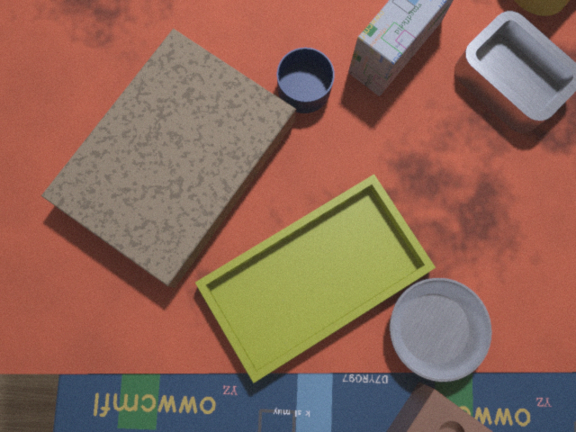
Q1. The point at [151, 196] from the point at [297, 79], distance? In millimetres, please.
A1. about 149 mm

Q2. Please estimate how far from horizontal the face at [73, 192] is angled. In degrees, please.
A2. about 0 degrees

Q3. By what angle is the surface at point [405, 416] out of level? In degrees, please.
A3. about 90 degrees

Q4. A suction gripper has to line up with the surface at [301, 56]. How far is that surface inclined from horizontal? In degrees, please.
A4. about 89 degrees

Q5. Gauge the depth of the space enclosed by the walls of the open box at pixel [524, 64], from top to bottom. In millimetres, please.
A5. about 22 mm

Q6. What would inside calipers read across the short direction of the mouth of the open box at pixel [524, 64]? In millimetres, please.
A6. about 44 mm

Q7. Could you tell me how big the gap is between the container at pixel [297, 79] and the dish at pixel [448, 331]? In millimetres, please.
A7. about 155 mm

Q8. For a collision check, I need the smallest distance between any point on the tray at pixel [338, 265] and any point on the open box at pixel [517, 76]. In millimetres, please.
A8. about 111 mm

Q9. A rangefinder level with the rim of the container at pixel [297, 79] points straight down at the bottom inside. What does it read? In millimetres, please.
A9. about 22 mm

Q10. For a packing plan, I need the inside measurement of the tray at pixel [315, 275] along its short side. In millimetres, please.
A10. about 72 mm

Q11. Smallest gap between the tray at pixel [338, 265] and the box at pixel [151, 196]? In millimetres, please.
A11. about 13 mm

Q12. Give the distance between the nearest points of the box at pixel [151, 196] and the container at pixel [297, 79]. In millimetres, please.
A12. about 6 mm

